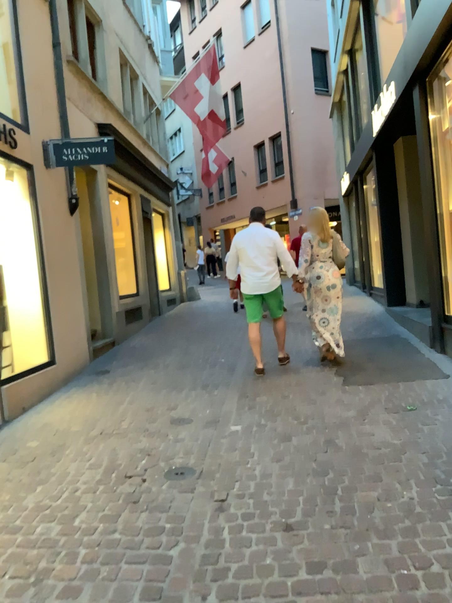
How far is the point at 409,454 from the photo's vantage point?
3.01 meters

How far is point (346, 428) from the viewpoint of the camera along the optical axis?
3.54 meters

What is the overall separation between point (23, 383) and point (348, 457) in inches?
123

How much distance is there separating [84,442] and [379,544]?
2267 mm

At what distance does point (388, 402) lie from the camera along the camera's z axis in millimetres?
3936

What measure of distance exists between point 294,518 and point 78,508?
1.18 m

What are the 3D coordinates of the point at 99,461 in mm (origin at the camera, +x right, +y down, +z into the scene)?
(-837, 1106, 3352)

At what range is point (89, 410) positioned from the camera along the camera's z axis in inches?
177

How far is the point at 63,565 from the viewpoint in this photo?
7.46 ft

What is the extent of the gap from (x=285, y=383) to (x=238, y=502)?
7.18ft

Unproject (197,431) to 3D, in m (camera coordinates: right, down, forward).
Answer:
(-0.21, 1.03, 3.81)

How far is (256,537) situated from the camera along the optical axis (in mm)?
2359

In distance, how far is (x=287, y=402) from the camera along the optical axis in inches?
168

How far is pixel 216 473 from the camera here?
3068 millimetres

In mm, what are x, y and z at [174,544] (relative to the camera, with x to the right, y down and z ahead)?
(-239, 1174, 2381)

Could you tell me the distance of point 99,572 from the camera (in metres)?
2.21
